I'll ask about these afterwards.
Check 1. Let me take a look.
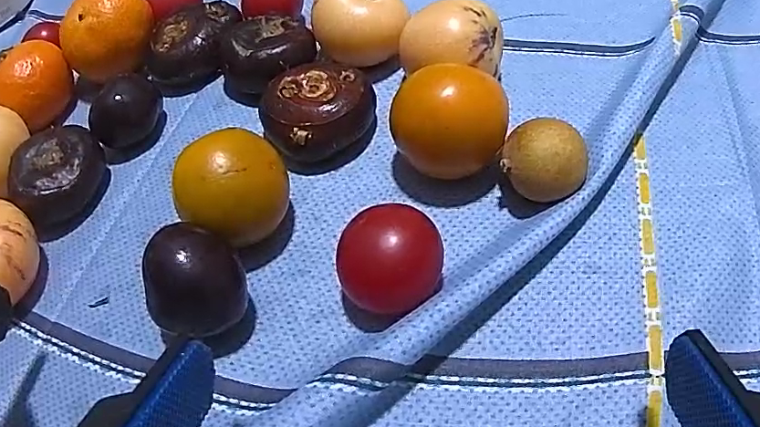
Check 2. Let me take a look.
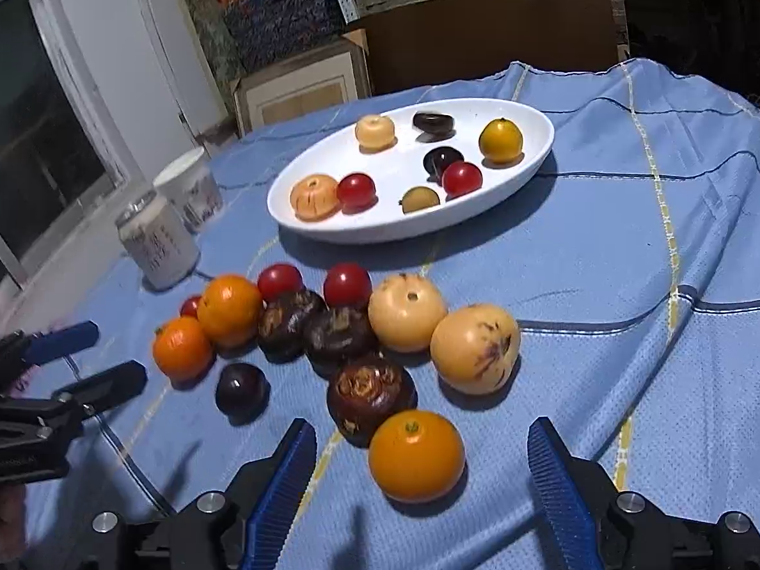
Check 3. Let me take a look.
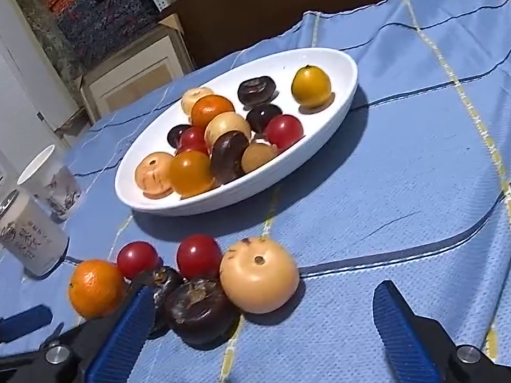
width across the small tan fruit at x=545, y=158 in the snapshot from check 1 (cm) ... 2.8
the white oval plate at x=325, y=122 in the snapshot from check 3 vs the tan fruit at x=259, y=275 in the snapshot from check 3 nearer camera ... tan fruit
